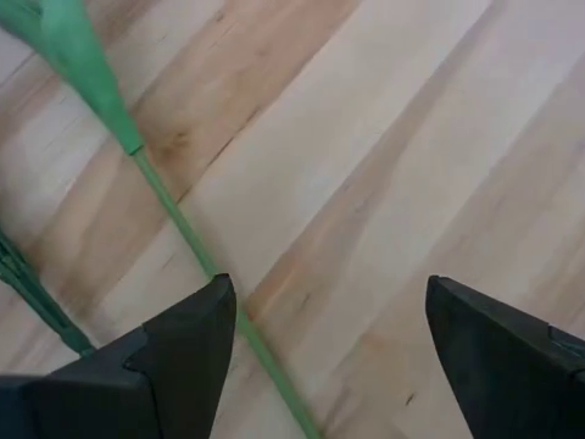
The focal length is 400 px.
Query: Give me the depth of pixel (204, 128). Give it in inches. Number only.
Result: 6.4
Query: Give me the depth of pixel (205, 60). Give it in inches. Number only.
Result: 6.5
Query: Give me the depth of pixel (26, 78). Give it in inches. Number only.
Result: 6.3
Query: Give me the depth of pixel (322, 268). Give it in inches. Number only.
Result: 6.4
